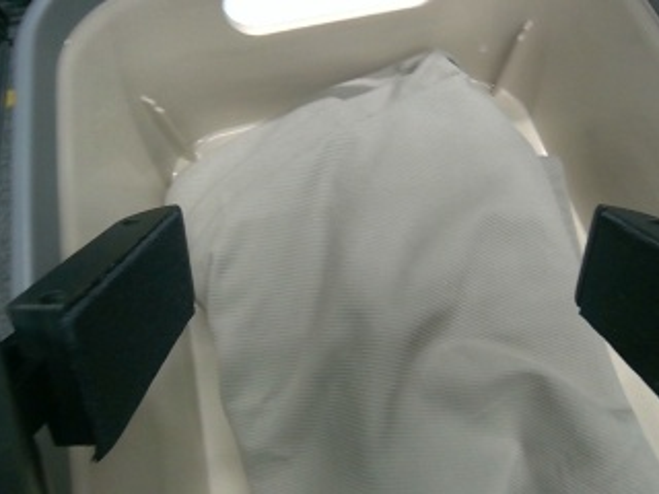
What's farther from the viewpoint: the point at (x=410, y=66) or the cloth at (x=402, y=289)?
the point at (x=410, y=66)
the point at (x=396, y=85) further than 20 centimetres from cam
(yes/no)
yes
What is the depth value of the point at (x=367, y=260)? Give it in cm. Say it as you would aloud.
twenty-one centimetres
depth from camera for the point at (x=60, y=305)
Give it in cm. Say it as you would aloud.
six centimetres
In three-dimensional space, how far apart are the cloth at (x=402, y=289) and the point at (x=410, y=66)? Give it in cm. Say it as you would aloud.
thirteen centimetres
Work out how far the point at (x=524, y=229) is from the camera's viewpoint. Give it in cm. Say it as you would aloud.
twenty-one centimetres
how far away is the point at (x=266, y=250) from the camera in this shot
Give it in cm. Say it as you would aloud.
twenty-one centimetres
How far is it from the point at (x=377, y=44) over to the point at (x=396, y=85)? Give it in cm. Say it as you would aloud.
two centimetres
